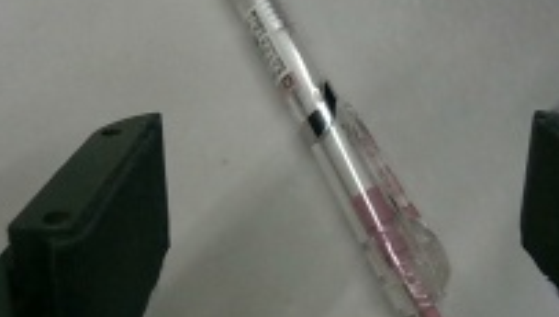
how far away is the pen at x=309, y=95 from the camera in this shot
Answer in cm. Roughly 14.3 cm
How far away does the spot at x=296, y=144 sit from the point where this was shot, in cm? Roughly 14.7 cm
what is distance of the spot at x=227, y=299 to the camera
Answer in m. Roughly 0.131 m
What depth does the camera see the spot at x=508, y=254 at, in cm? Roughly 14.4 cm
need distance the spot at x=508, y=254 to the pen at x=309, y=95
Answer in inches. Roughly 2.4 in
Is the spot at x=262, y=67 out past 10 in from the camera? No
